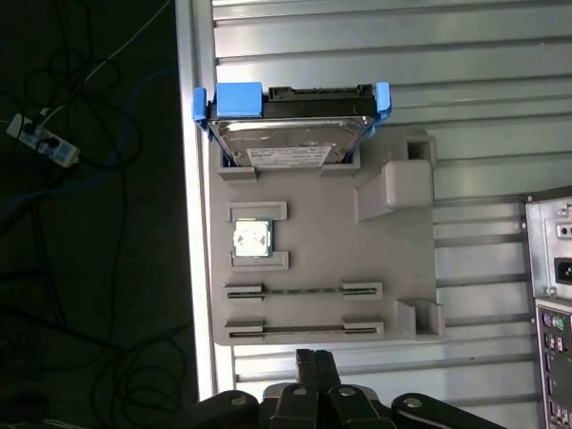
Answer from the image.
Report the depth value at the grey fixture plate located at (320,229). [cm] about 36.7 centimeters
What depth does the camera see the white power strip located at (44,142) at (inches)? about 46.4 inches
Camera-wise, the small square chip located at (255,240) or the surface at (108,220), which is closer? the small square chip located at (255,240)
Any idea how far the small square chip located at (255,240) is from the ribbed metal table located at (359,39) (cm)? about 23.0 centimeters
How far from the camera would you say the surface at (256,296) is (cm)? about 34.5 centimeters
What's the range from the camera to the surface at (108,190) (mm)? about 1205 millimeters
